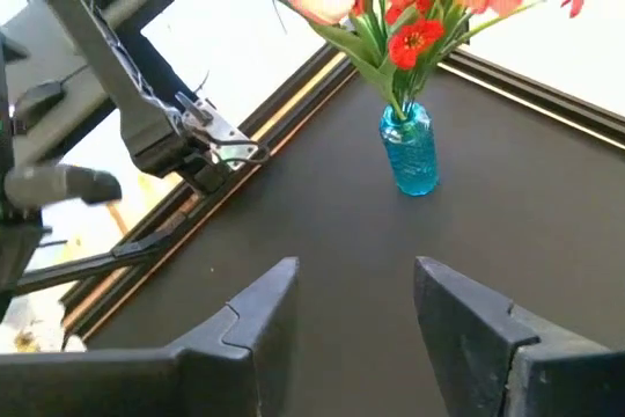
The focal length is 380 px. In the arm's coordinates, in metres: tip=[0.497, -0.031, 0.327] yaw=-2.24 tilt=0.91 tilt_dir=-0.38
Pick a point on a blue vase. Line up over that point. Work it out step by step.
Blue vase: pixel (411, 151)
Where the gripper would land: (455, 372)
Gap right in the image ~ -0.006 m
Gap up in the image ~ 0.211 m
Image right, in the arm's axes = (cos(yaw), sin(yaw)) = (cos(-2.24), sin(-2.24)) = (-0.620, -0.784)
Image up, in the arm's axes = (-sin(yaw), cos(yaw)) = (0.784, -0.620)
Move = gap right * image right + gap up * image up = -0.006 * (-0.620, -0.784) + 0.211 * (0.784, -0.620) = (0.169, -0.126) m
Goal = tip + move = (0.497, -0.031) + (0.169, -0.126) = (0.666, -0.157) m
Length of the move = sqrt(0.169**2 + (-0.126)**2) = 0.211 m
Lined up before moving (within 0.02 m)? 0.211 >= 0.02, so no
